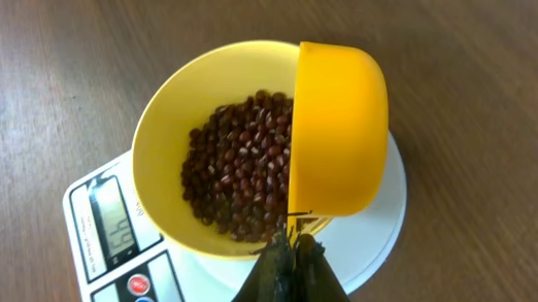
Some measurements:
Question: To move the scale at column 141, row 276 off the picture by the shortest route, should it be slid left or right?
Answer: Left.

Question: If you covered the right half of this photo with your hand, would most of the scale at column 141, row 276 still be visible?
Answer: Yes.

